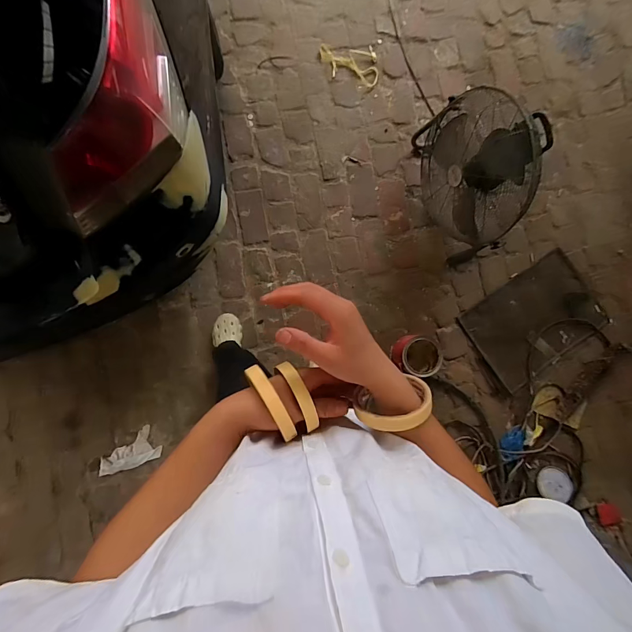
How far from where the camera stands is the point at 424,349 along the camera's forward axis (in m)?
1.442

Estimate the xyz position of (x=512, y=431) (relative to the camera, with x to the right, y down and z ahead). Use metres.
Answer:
(0.822, 0.483, 1.471)

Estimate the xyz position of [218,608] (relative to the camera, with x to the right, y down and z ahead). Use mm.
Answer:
(-52, 155, 186)

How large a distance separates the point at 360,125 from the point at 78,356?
149.7 centimetres

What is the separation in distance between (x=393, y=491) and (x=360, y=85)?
65.29 inches

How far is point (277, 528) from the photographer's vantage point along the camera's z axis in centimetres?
23.1

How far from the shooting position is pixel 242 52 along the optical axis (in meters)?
1.461

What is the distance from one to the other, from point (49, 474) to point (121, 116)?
4.791 feet

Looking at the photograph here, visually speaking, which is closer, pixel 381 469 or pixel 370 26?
pixel 381 469

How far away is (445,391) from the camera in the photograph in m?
1.470

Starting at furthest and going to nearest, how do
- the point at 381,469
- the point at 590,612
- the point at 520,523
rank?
the point at 520,523
the point at 381,469
the point at 590,612

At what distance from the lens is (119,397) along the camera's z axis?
4.704 ft

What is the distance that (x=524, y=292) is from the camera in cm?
154.1

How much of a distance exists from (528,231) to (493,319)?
411mm

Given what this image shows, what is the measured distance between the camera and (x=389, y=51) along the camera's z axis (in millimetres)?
1497

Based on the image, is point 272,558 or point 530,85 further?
point 530,85

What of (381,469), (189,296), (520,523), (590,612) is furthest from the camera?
(189,296)

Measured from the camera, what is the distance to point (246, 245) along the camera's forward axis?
143.3 cm

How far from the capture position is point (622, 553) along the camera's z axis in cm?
148.4

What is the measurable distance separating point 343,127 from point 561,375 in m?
1.419

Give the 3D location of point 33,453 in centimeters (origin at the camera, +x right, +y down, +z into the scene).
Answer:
(-111.8, 54.5, 138.7)

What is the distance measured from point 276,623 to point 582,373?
183.1cm

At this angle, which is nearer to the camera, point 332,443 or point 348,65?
point 332,443
